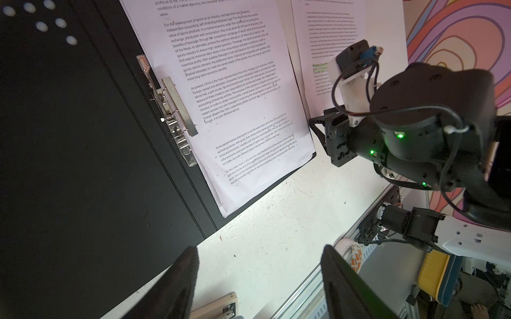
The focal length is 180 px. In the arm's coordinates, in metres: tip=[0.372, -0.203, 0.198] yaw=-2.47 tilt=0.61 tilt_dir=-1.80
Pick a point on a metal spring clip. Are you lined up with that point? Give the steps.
Metal spring clip: at (177, 107)
Where the gripper would land if lowered straight down: (192, 183)
Offset right in the picture ≈ -0.019 m
Offset up in the picture ≈ 0.094 m
Picture right, in the arm's axes = (cos(yaw), sin(yaw)) = (cos(-2.47), sin(-2.47)) = (-0.783, -0.622)
Picture up, in the arm's axes = (-sin(yaw), cos(yaw)) = (0.622, -0.783)
Move = offset right × picture right + offset up × picture up = -0.019 × (-0.783, -0.622) + 0.094 × (0.622, -0.783) = (0.073, -0.062) m
Target = tip + move = (0.372, -0.203) + (0.073, -0.062) = (0.445, -0.265) m
Distance to move = √(0.073² + (-0.062)²) = 0.096 m
Lined up (within 0.02 m)? 0.096 ≥ 0.02, so no
